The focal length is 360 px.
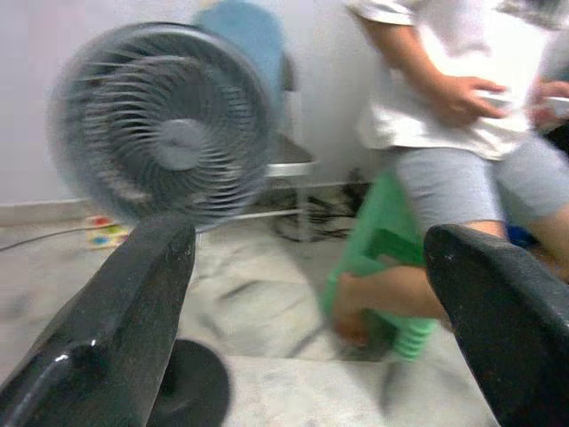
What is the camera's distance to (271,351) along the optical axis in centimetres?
97.4

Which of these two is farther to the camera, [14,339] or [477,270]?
[14,339]

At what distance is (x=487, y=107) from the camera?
680mm

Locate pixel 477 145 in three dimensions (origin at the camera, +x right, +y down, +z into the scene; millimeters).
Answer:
(407, -147, 778)

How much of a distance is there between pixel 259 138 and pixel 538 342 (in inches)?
17.16

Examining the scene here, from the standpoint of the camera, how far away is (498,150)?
808mm

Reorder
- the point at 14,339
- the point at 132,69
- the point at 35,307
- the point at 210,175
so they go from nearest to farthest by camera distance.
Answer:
the point at 132,69
the point at 210,175
the point at 14,339
the point at 35,307

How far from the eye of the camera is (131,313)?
0.201ft

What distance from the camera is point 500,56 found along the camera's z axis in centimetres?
75.5

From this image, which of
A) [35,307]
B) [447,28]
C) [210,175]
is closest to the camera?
[210,175]

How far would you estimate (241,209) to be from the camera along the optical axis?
495 mm

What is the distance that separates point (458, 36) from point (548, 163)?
371 millimetres

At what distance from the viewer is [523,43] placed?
30.21 inches

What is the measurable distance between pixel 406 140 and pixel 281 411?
0.683m

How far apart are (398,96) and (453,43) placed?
14.6 cm

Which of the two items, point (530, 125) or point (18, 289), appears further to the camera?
point (18, 289)

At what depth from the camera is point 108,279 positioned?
65mm

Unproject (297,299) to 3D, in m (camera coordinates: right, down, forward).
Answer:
(0.027, 0.274, 1.157)

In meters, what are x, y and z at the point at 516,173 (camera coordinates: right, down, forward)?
(0.536, -0.093, 0.849)

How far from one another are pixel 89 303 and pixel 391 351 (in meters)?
1.093

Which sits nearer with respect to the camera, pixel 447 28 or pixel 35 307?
pixel 447 28

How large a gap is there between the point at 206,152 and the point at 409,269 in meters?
0.534

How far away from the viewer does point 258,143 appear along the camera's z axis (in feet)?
1.555
